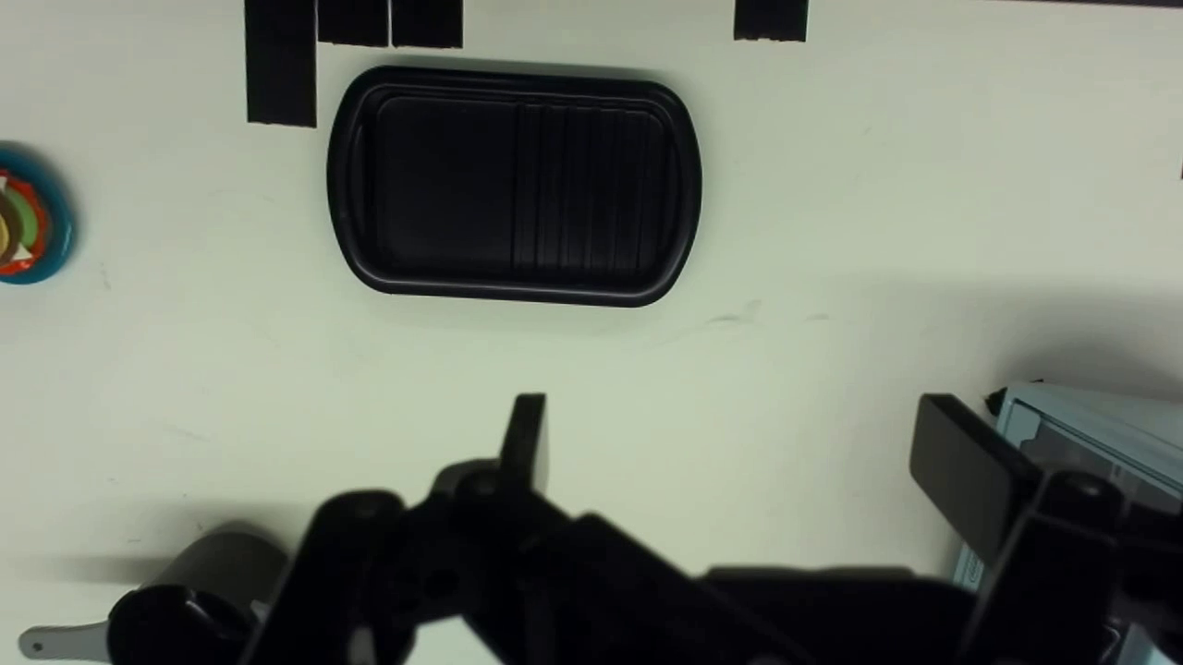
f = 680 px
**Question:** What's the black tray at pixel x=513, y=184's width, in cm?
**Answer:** around 15.4 centimetres

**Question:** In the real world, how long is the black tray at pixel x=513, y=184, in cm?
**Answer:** around 25.7 centimetres

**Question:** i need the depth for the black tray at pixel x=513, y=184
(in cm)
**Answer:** around 49.0 centimetres

